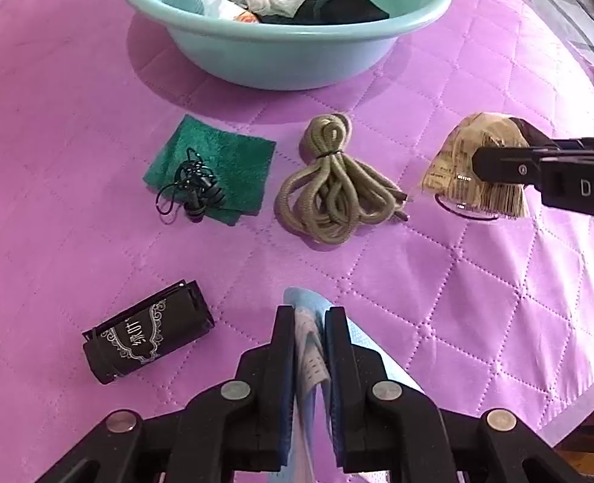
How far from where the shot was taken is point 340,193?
23.5 centimetres

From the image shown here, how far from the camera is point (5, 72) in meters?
0.27

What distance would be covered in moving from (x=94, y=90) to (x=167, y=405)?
258 millimetres

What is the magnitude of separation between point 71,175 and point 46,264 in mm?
70

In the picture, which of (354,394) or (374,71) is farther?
(374,71)

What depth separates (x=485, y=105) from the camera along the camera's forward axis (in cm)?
29.1

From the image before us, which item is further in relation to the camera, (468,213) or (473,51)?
(473,51)

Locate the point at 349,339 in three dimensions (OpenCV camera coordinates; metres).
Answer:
(0.014, 0.026, 0.097)

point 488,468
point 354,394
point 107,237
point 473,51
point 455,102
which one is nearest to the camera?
point 488,468

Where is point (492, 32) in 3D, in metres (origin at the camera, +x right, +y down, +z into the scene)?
(0.224, -0.237, 0.331)

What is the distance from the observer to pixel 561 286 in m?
0.24

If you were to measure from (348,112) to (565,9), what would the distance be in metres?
1.20

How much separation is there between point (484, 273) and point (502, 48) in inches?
10.47

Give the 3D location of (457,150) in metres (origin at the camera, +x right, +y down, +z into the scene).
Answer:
(0.090, -0.050, 0.190)

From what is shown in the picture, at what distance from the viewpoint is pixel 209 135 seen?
25.3 centimetres

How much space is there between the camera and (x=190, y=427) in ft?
0.21

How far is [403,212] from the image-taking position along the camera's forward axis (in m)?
0.25

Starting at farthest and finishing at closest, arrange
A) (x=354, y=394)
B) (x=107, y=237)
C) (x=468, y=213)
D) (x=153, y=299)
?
1. (x=468, y=213)
2. (x=107, y=237)
3. (x=153, y=299)
4. (x=354, y=394)

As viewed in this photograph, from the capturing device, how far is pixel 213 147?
9.90 inches

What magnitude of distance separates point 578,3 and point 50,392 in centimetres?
171.8

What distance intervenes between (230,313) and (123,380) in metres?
0.08

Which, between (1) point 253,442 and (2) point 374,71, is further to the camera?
(2) point 374,71

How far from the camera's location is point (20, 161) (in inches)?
9.34
